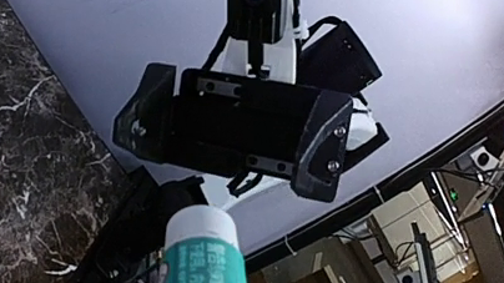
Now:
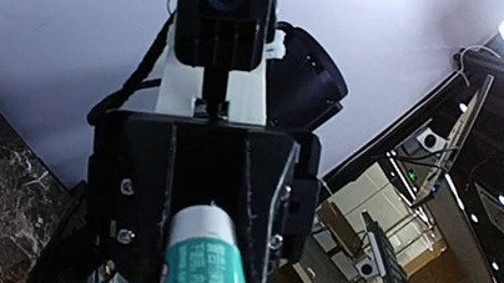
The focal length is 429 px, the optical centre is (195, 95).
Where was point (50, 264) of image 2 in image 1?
[107, 244]
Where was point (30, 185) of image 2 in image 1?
[93, 165]
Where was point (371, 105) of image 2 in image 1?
[430, 118]
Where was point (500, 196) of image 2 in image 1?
out of view
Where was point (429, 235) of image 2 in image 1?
[463, 257]
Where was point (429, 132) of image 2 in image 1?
[483, 151]
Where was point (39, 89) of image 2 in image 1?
[108, 72]
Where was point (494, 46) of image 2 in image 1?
out of view
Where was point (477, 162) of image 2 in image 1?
out of view
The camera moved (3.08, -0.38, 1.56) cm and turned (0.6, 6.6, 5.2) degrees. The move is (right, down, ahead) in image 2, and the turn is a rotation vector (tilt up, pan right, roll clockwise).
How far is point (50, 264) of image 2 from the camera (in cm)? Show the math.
Match in image 1: (107, 244)
Lens distortion: too large to triangulate
Estimated depth ≈ 52.9 cm
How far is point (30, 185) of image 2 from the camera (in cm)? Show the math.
Match in image 1: (93, 165)
Lens distortion: too large to triangulate
Estimated depth ≈ 63.2 cm
